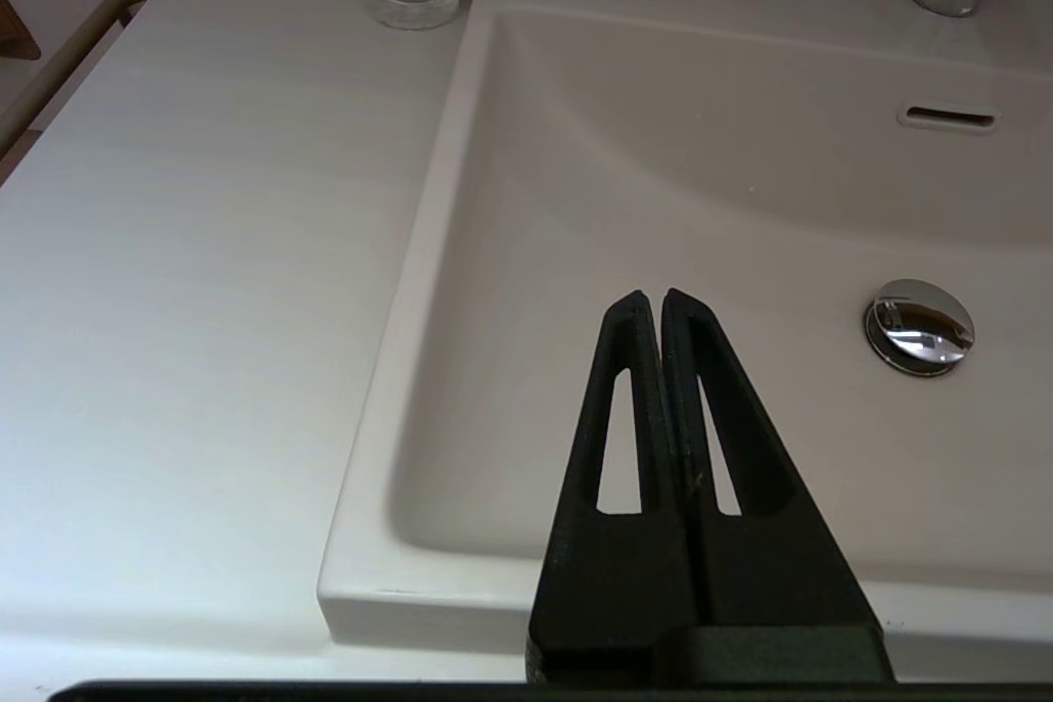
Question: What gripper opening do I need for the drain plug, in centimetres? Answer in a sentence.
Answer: The drain plug measures 6.2 cm across.

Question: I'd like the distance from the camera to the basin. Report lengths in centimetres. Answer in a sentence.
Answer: Relative to the camera, the basin sits at a depth of 43.7 cm.

